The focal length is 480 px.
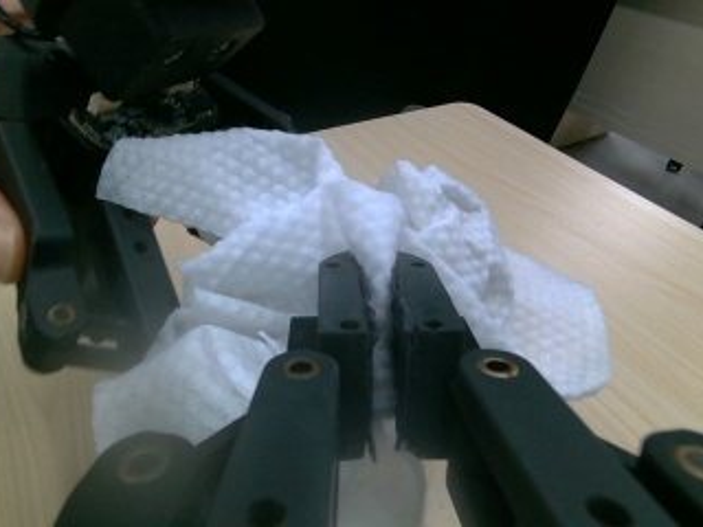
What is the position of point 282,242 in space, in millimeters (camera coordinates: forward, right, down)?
(96, -14, -4)

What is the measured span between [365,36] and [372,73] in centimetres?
7.4

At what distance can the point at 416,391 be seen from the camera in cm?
7.4

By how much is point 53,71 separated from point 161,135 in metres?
0.03

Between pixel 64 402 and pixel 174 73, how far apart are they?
223mm

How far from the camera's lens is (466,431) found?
0.221 ft

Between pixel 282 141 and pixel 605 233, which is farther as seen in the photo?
pixel 605 233

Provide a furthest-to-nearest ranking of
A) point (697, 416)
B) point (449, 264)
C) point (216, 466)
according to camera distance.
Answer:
point (697, 416)
point (449, 264)
point (216, 466)

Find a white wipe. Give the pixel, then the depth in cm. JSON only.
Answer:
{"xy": [306, 240], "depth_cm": 9.7}

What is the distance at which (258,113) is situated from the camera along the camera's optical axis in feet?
0.54

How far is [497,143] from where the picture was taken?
21.49 inches

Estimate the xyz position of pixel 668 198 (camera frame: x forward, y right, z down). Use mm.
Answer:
(1690, 1098, -225)

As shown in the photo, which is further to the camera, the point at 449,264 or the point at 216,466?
the point at 449,264

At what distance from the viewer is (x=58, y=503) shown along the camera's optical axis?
0.23m

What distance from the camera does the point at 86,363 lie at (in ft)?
0.35

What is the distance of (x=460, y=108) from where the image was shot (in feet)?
2.01

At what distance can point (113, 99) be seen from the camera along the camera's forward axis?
118 millimetres

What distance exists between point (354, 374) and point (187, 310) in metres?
0.04
